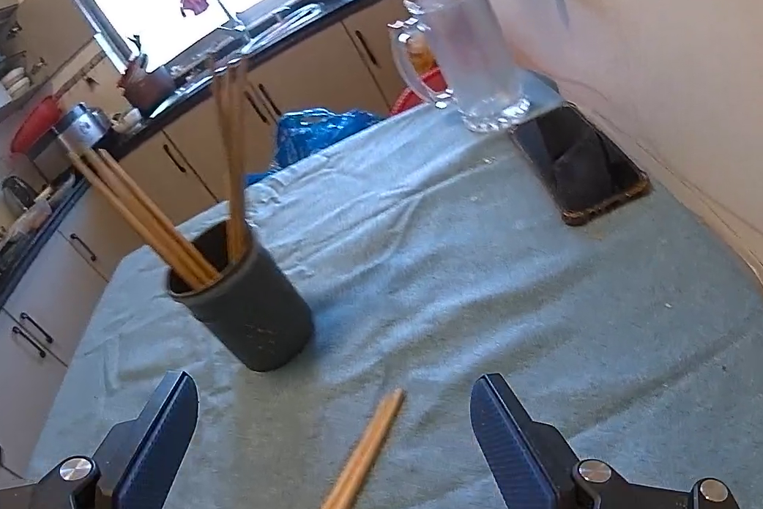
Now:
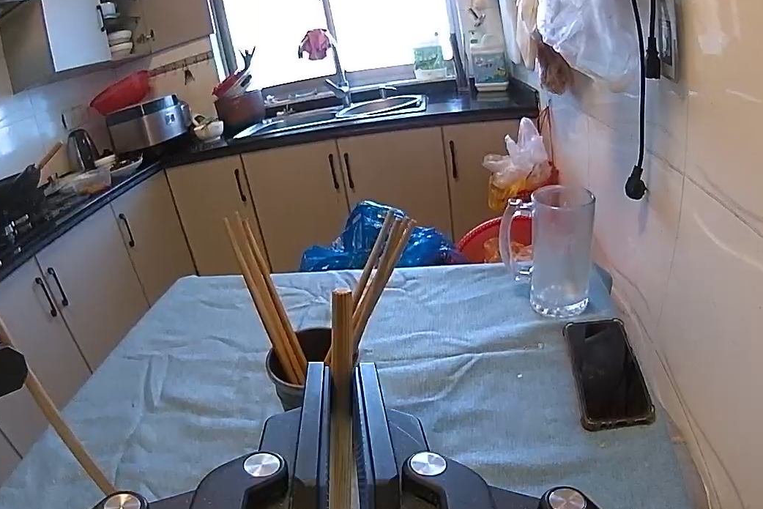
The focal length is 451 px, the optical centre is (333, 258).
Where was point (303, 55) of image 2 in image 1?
[187, 13]
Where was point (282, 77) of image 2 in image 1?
[179, 46]
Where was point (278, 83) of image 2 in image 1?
[179, 53]
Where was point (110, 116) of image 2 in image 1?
[30, 151]
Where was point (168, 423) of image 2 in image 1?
[126, 399]
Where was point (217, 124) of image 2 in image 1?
[133, 113]
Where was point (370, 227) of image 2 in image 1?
[298, 135]
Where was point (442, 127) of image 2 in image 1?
[343, 21]
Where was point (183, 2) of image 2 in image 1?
[59, 18]
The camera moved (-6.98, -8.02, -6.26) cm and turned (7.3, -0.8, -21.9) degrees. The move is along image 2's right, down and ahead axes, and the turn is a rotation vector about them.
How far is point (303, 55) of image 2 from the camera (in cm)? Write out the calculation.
In image 1: (187, 13)
Lens distortion: too large to triangulate
Depth ~ 171.0 cm
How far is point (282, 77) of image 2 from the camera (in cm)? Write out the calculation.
In image 1: (179, 46)
Lens distortion: too large to triangulate
Depth ~ 209.2 cm
